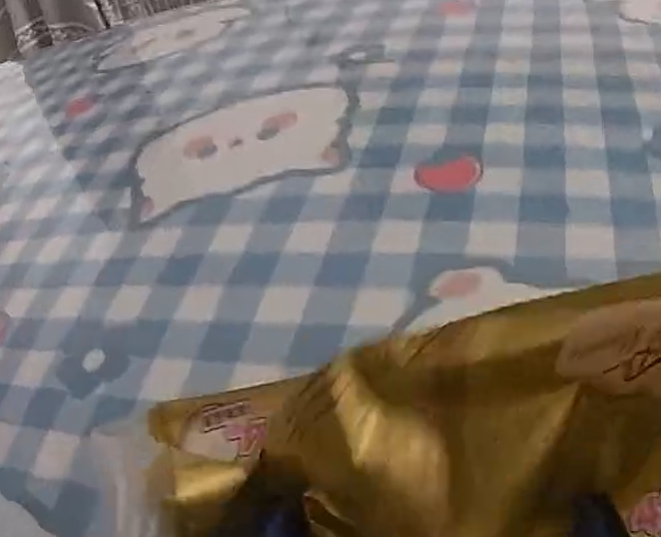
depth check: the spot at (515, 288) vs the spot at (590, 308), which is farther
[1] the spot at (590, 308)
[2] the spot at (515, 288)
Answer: 2
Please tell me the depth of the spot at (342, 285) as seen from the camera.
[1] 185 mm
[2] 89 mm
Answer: 1
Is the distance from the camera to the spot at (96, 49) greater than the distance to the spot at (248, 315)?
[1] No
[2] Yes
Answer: 2
